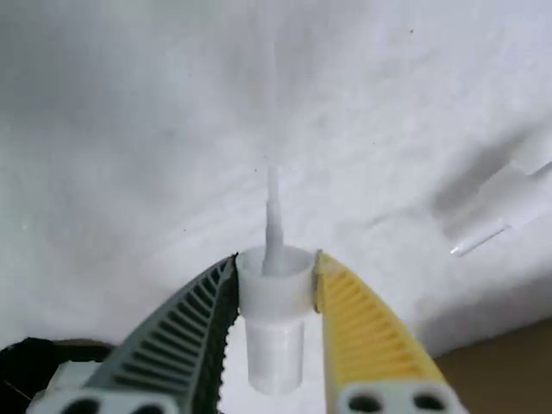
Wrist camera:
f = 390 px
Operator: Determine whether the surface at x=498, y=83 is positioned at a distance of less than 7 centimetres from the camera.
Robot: no
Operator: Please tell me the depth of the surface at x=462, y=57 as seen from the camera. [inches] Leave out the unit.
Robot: 5.9
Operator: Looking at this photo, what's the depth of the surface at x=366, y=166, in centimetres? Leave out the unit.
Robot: 17.1
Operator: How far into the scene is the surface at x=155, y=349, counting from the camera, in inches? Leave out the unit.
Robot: 3.4
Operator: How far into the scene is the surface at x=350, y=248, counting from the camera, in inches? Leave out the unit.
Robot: 7.5
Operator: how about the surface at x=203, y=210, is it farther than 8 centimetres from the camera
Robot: yes
